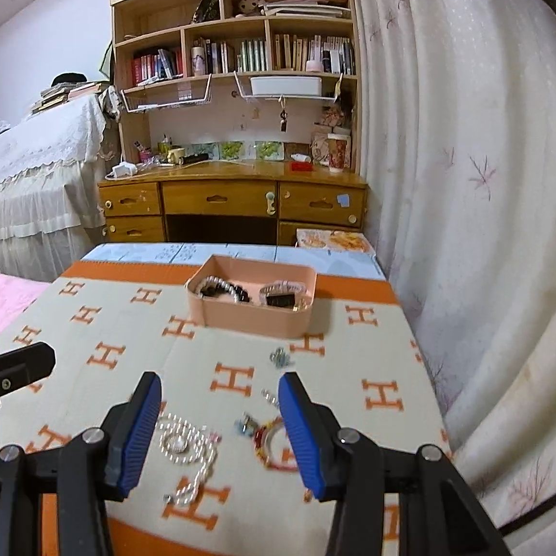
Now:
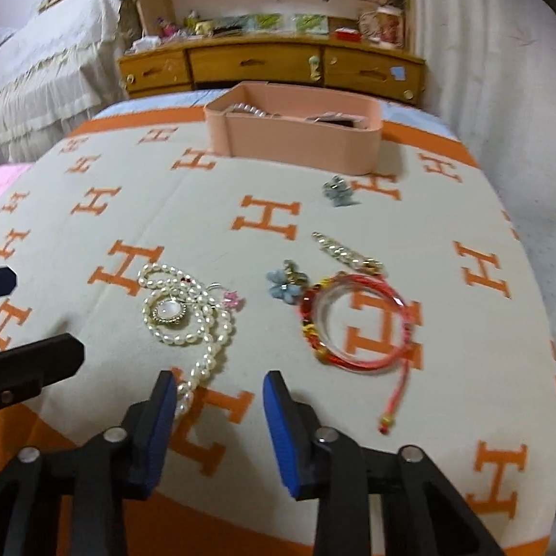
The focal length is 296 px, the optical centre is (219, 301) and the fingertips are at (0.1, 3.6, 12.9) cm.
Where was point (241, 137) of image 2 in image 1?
[212, 315]
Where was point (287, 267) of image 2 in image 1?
[245, 417]
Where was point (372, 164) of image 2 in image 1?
[305, 329]
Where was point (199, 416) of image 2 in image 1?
[201, 500]
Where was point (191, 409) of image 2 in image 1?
[196, 497]
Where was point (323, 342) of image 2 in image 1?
[268, 457]
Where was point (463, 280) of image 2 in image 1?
[365, 406]
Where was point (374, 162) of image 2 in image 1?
[307, 328]
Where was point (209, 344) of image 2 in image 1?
[203, 463]
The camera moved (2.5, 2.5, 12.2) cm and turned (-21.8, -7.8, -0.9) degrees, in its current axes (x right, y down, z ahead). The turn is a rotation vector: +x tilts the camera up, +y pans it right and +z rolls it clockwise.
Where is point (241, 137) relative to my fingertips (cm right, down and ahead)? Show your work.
Match in image 1: (212, 315)
Lens distortion: too large to triangulate
Estimated depth ≈ 24.7 cm
Right of the camera ≈ 2.0 cm
Down from the camera ≈ -15.4 cm
From the fingertips = (right, down, depth) - fingertips = (2.0, -15.4, 24.7) - (0.1, 3.6, 12.9) = (1.9, -19.0, 11.8) cm
If I closed now, would that point be between the fingertips? no
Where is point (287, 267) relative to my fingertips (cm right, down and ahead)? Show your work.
Match in image 1: (245, 417)
Lens distortion: too large to triangulate
Estimated depth ≈ 16.6 cm
Right of the camera = (x - centre x) * depth / focal length = (287 - 219) * 16.6 / 296 = 3.8 cm
Down from the camera = (y - centre y) * depth / focal length = (267 - 301) * 16.6 / 296 = -1.9 cm
From the fingertips = (right, down, depth) - fingertips = (3.8, -1.9, 16.6) - (0.1, 3.6, 12.9) = (3.7, -5.5, 3.7) cm
If I closed now, would that point be between the fingertips? no
